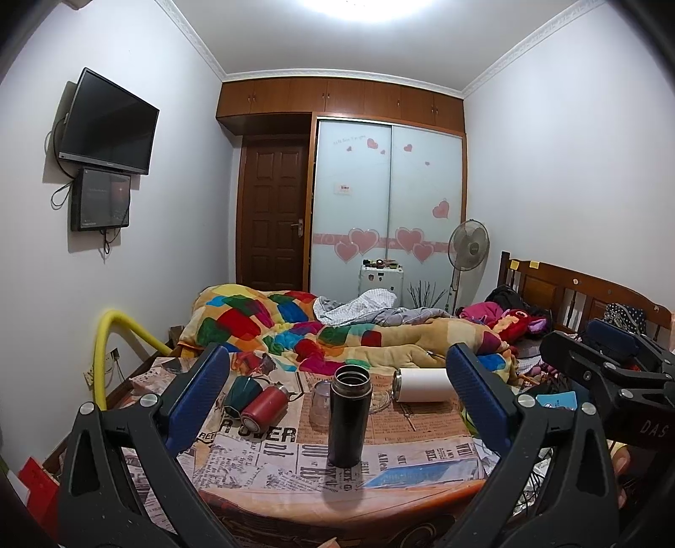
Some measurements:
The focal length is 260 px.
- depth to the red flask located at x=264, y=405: 46.3 cm
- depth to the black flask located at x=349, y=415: 33.7 cm
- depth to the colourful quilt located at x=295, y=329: 111.9 cm
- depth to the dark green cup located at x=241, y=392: 48.3 cm
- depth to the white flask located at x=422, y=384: 52.3 cm
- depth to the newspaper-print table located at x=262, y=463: 36.2 cm
